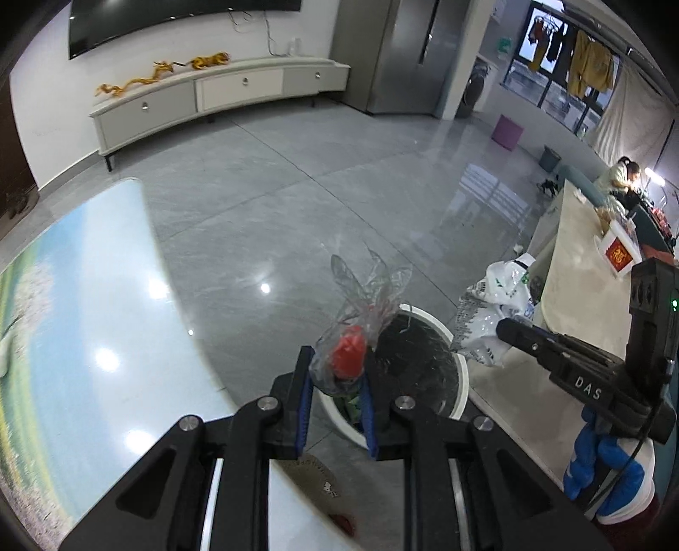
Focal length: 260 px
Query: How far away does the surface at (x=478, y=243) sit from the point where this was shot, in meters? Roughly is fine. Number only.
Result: 1.03
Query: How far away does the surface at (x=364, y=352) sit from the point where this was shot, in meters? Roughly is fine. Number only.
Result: 0.10
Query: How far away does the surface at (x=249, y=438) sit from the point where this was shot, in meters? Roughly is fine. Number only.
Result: 0.06
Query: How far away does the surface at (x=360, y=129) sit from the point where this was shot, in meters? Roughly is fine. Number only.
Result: 1.53
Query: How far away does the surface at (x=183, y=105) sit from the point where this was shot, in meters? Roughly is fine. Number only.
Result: 1.05
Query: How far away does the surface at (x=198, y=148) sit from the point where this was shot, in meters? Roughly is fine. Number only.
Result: 1.15
